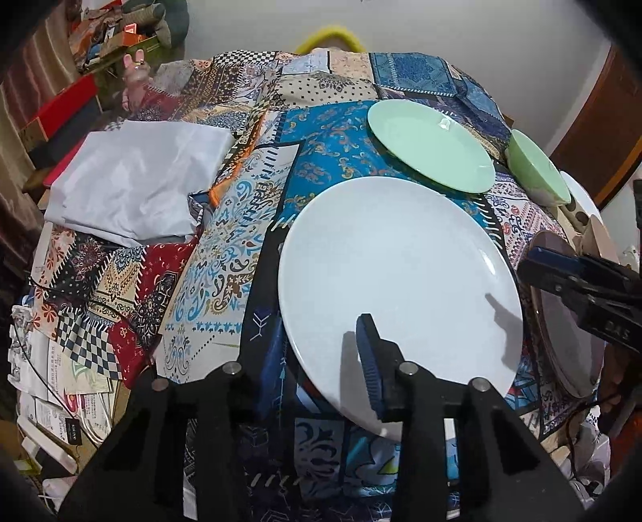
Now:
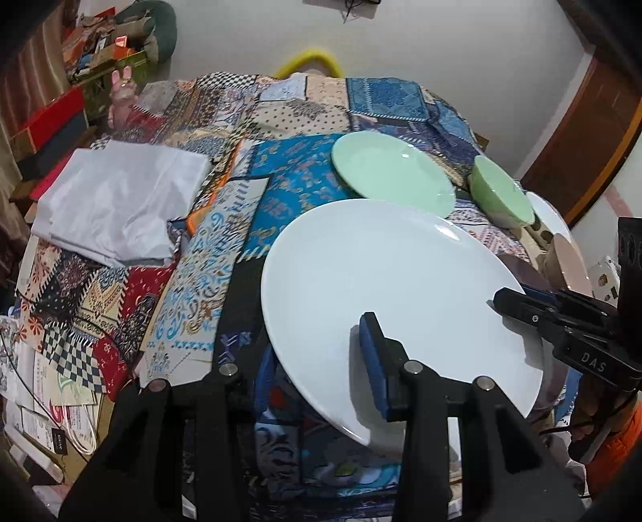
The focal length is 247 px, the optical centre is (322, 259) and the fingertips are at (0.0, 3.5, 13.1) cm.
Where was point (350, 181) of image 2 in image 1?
[390, 147]
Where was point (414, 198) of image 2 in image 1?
[455, 168]
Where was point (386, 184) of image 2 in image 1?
[426, 153]
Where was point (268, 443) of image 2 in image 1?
[309, 440]
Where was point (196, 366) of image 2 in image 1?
[221, 351]
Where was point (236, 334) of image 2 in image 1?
[271, 313]
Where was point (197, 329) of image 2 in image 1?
[223, 308]
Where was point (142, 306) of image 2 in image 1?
[161, 286]
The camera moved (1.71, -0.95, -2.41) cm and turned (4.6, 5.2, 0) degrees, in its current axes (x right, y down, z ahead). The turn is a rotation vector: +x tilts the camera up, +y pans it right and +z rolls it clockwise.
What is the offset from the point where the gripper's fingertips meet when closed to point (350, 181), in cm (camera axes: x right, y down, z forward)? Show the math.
Match in image 1: (390, 147)
Lens distortion: too large to triangulate
Estimated depth ≈ 27.1 cm
Right of the camera ≈ 3.3 cm
Down from the camera ≈ -9.0 cm
From the fingertips = (right, down, depth) − fingertips = (3.3, -9.0, 27.1) − (0.0, 3.5, 13.1) = (3.3, -12.5, 14.0) cm
Is that point where the fingertips would close? no
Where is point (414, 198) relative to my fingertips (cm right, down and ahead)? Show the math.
Match in image 1: (455, 168)
Lens distortion: too large to triangulate
Estimated depth ≈ 29.6 cm
Right of the camera ≈ 11.8 cm
Down from the camera ≈ -7.9 cm
From the fingertips = (right, down, depth) − fingertips = (11.8, -7.9, 29.6) − (0.0, 3.5, 13.1) = (11.8, -11.4, 16.5) cm
Is that point where the fingertips would close? no
